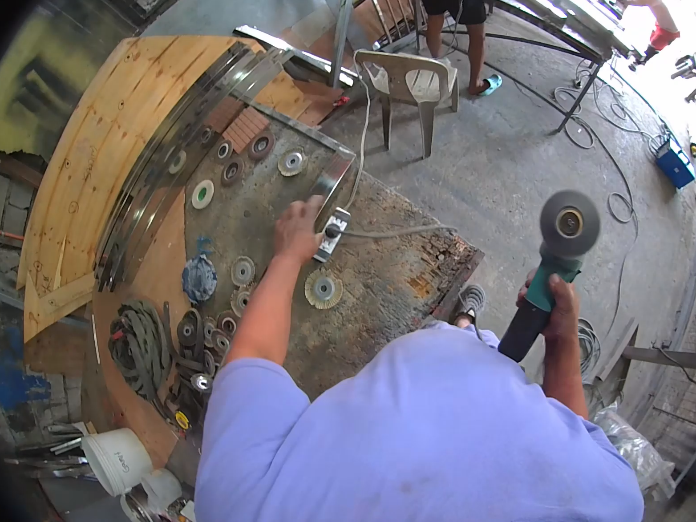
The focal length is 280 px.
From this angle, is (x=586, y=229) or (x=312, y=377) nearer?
(x=586, y=229)

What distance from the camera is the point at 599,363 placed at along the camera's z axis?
3.212ft

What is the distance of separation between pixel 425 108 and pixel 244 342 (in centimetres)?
117.7

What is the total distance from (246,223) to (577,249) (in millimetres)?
754

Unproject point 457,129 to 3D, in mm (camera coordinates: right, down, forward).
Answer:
(631, -784, 1395)

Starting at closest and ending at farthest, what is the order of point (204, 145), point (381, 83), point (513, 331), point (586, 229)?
point (586, 229), point (513, 331), point (204, 145), point (381, 83)

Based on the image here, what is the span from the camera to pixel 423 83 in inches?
42.84

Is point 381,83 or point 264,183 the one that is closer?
point 264,183

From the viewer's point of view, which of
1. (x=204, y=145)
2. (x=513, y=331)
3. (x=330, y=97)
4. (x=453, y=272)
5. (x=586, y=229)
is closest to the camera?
(x=586, y=229)

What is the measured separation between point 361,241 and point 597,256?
1436mm

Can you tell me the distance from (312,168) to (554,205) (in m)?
0.584

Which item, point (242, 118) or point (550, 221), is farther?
point (242, 118)

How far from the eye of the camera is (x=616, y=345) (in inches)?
37.44

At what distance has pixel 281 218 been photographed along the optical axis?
0.559 meters

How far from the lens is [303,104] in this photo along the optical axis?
1.462 meters

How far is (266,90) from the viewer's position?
4.255 ft

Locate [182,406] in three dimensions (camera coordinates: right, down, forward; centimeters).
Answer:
(-53.4, 44.8, 65.7)

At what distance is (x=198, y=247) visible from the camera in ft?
2.507

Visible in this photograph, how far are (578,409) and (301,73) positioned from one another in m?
1.895

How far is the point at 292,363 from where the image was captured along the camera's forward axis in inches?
25.30

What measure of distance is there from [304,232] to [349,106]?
1390 millimetres

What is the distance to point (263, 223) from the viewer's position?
71.5cm

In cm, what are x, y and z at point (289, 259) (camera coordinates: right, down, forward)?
(-10.4, -0.3, 48.1)
